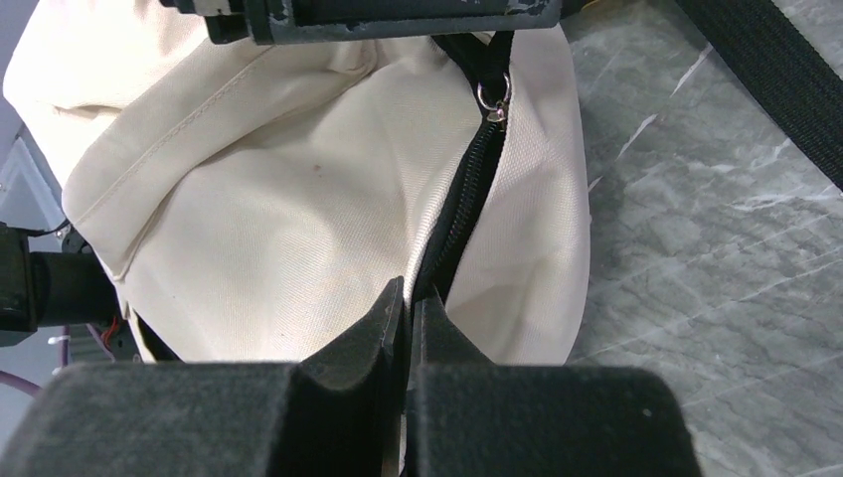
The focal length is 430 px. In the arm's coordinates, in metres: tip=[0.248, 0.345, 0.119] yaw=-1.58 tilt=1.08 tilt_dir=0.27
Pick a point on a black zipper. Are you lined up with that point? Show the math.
Black zipper: pixel (471, 189)
Spot straight below the gripper: (506, 293)
Error right in the image: about 0.022 m (measured in the arm's xy plane; from this camera angle, the point appears left of the landing spot)
Error up in the image: about 0.034 m
Image right, in the arm's axes = (cos(yaw), sin(yaw)) = (cos(-1.58), sin(-1.58)) = (-0.009, -1.000)
Image up, in the arm's axes = (-sin(yaw), cos(yaw)) = (1.000, -0.009)
Move = error right * image right + error up * image up = 0.022 * (-0.009, -1.000) + 0.034 * (1.000, -0.009) = (0.034, -0.022) m
Goal = tip + move = (0.248, 0.345) + (0.034, -0.022) = (0.282, 0.323) m
Length of the move = sqrt(0.034^2 + (-0.022)^2) = 0.040 m
Lined up (within 0.02 m)? 0.040 >= 0.02, so no
